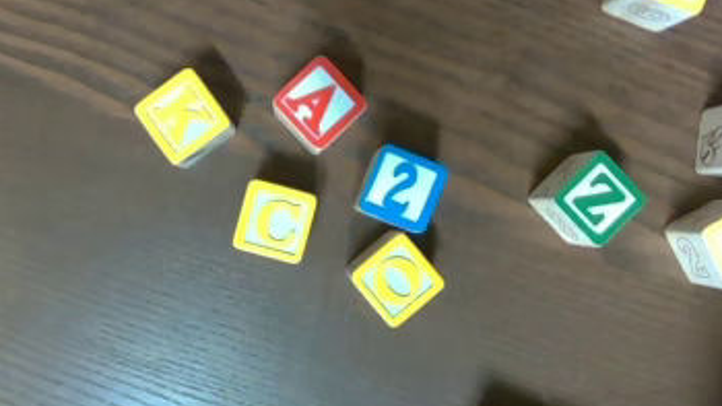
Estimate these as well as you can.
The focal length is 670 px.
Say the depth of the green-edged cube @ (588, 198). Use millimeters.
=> 279 millimeters
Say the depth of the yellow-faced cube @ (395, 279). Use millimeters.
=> 281 millimeters
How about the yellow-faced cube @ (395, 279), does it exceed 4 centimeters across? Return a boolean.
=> false
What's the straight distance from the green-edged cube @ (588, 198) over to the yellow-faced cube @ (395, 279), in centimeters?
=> 8.8 centimeters
